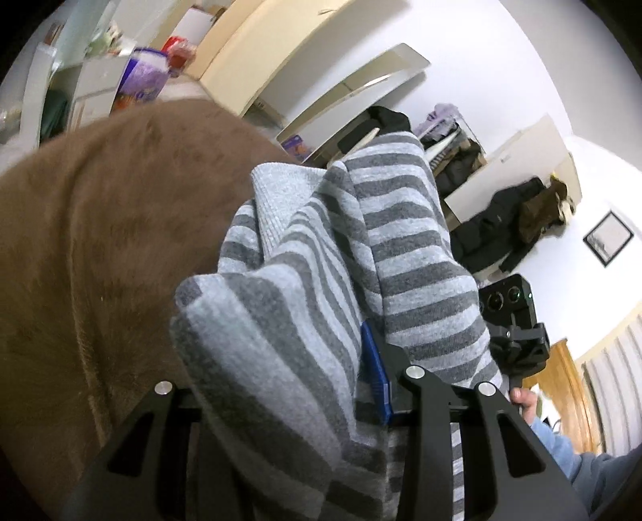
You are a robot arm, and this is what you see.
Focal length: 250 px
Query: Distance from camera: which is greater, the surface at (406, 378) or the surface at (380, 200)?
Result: the surface at (380, 200)
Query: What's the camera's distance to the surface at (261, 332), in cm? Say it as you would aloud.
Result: seven centimetres
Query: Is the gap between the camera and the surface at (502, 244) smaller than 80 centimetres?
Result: no
